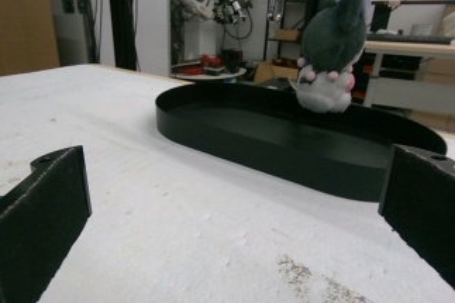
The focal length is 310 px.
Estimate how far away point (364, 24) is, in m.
0.274
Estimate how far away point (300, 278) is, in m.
0.166
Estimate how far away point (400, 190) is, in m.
0.084
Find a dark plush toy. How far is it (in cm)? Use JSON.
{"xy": [334, 30], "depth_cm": 27.6}
